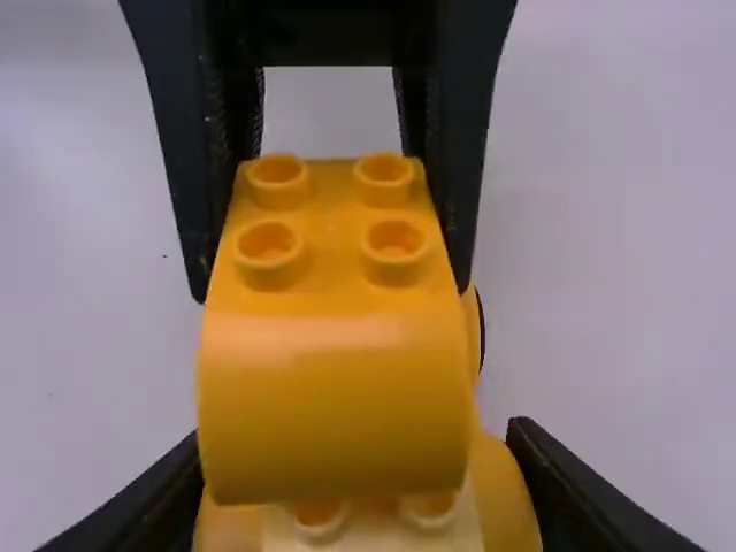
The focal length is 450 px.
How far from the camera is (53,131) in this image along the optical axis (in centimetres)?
20.6

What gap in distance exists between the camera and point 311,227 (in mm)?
66

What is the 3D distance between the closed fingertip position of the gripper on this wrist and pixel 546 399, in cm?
5.3

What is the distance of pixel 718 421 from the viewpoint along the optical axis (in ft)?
0.383

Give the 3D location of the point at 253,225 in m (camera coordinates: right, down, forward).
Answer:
(-0.016, -0.008, 0.062)

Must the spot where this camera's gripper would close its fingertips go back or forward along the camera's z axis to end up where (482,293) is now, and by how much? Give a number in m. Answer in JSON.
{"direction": "forward", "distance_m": 0.050}

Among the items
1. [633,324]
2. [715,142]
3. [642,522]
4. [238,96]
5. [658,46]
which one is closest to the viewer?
[642,522]

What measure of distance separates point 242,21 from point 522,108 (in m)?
0.163

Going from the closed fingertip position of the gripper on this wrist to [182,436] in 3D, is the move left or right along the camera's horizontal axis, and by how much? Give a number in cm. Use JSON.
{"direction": "left", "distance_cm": 4.8}

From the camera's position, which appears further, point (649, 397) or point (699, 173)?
point (699, 173)

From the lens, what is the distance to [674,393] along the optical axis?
0.122 m

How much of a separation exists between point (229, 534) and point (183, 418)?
0.175 ft

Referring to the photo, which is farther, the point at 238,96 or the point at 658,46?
the point at 658,46

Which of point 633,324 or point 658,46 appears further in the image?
point 658,46

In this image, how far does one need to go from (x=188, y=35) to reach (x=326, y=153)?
0.444 feet

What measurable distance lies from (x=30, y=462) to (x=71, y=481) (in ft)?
0.041

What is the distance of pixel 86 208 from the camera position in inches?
6.72

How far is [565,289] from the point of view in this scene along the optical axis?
146mm

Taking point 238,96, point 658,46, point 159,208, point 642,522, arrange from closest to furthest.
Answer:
point 642,522, point 238,96, point 159,208, point 658,46

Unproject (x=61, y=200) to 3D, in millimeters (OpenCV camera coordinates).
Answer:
(-120, -31, 174)

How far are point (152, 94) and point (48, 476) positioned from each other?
96 mm

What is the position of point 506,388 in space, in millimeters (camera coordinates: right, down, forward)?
(37, 29, 123)

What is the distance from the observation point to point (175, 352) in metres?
0.129

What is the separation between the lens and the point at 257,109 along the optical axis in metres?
0.107

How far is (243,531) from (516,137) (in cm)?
19.3

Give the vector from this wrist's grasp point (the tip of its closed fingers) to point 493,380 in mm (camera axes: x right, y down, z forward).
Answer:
(34, -8, 29)

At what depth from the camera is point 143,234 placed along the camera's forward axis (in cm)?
16.1
